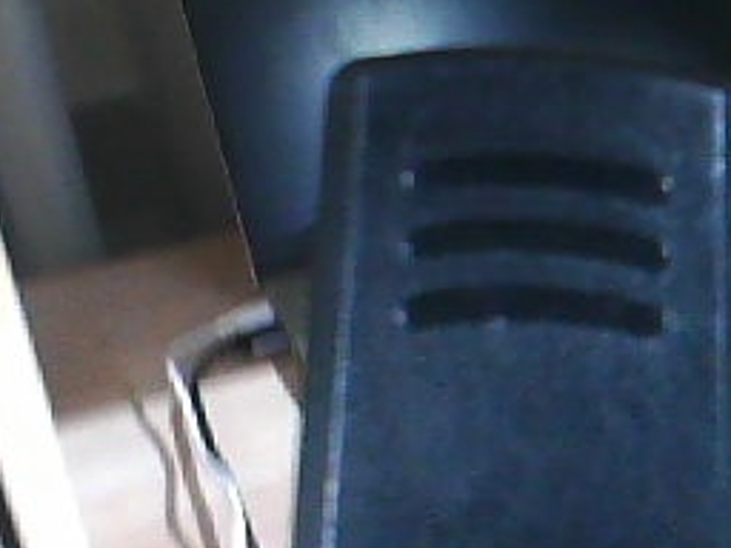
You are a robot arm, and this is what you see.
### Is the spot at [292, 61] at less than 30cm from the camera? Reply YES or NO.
NO

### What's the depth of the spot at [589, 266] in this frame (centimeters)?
9.6cm

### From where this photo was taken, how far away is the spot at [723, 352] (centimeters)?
9.5cm

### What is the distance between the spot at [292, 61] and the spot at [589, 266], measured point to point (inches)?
22.9in

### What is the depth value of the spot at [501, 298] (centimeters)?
9.6cm

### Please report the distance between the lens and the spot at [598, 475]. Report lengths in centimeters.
9.3cm

